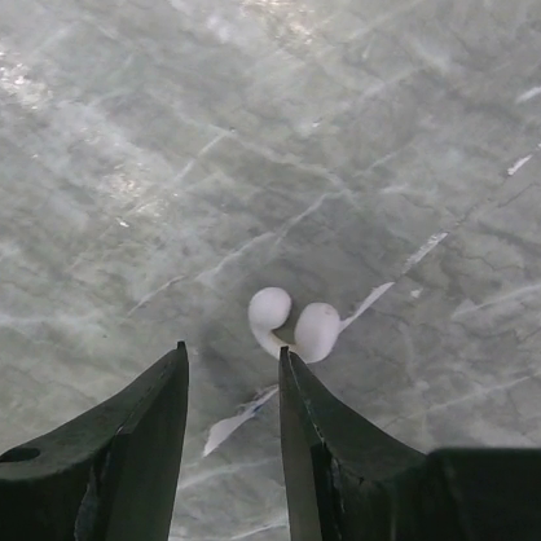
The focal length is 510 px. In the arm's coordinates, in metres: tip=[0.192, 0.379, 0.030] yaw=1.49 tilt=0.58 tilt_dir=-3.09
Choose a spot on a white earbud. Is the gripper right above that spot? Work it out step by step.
White earbud: pixel (269, 308)
Going straight down, the gripper lands at: (236, 343)
Error right in the image ≈ 0.011 m
Error up in the image ≈ 0.013 m
Image right, in the arm's axes = (cos(yaw), sin(yaw)) = (cos(1.49), sin(1.49)) = (0.081, 0.997)
Image up, in the arm's axes = (-sin(yaw), cos(yaw)) = (-0.997, 0.081)
Move = error right × image right + error up × image up = 0.011 × (0.081, 0.997) + 0.013 × (-0.997, 0.081) = (-0.012, 0.012) m
Goal = tip + move = (0.192, 0.379) + (-0.012, 0.012) = (0.180, 0.391) m
Length of the move = √((-0.012)² + 0.012²) = 0.017 m
Lined up (within 0.02 m)? 0.017 < 0.02, so yes
